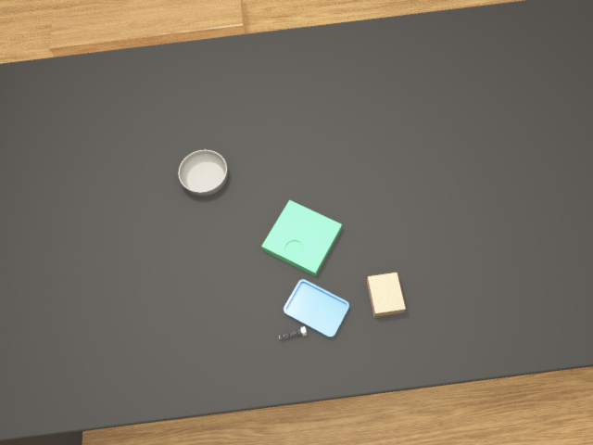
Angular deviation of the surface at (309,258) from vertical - 90°
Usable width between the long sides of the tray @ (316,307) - 7.2 cm
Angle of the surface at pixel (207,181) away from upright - 90°
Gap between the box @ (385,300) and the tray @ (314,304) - 4.6 cm
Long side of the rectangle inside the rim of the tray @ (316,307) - 10.6 cm
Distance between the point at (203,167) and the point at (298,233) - 28.4 cm
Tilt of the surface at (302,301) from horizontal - 0°
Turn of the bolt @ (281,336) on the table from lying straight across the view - 15°
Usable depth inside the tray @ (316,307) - 0.9 cm
